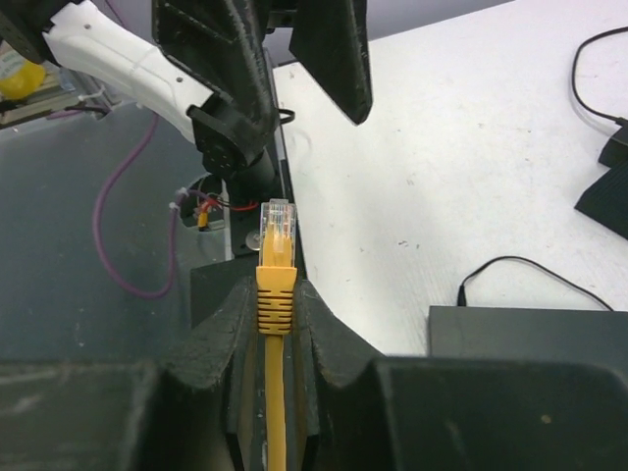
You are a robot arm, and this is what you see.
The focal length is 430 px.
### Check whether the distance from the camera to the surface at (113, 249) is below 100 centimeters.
Yep

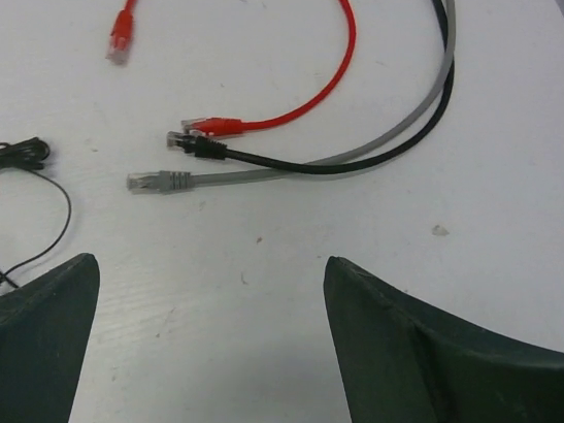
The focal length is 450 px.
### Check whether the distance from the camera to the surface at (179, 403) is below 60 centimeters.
Yep

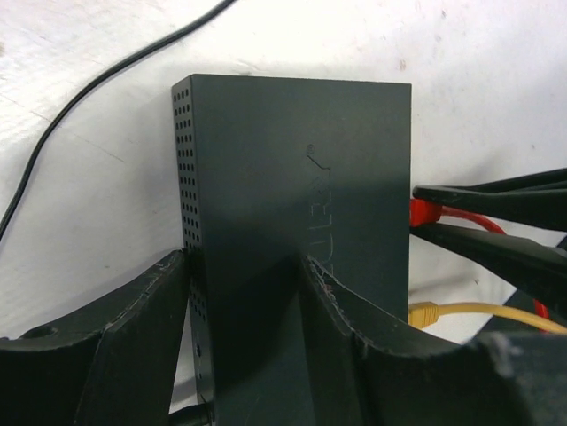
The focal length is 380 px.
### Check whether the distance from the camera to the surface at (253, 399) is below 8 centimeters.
Nope

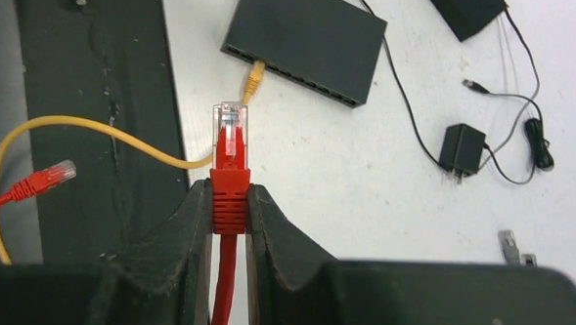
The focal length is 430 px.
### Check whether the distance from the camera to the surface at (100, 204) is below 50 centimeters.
Yep

